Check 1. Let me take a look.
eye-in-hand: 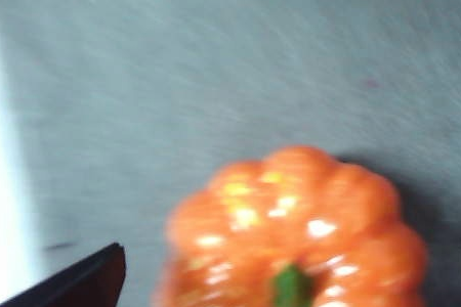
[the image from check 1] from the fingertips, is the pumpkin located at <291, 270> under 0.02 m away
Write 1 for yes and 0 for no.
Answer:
1
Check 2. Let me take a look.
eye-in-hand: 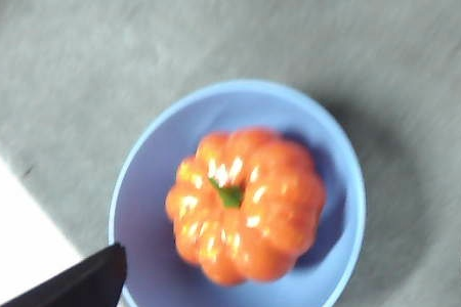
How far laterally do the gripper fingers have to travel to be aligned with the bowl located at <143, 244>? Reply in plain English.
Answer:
Should be 0.082 m left.
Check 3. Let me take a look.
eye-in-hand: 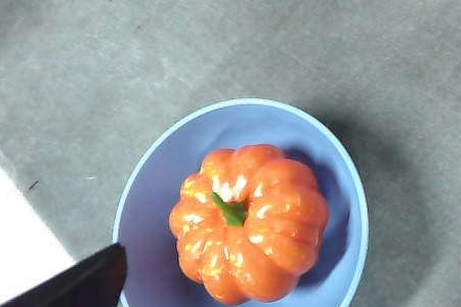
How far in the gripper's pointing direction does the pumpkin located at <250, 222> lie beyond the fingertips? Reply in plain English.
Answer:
0.087 m.
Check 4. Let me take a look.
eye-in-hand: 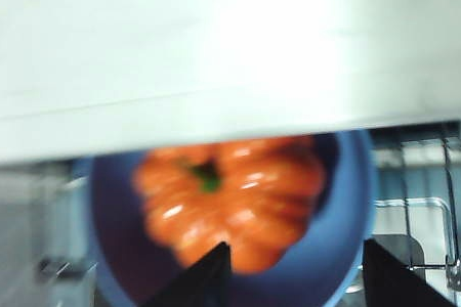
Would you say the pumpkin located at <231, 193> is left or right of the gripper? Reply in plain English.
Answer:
Going by the photo, left.
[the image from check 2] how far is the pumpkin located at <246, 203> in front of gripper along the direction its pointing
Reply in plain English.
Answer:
0.090 m.
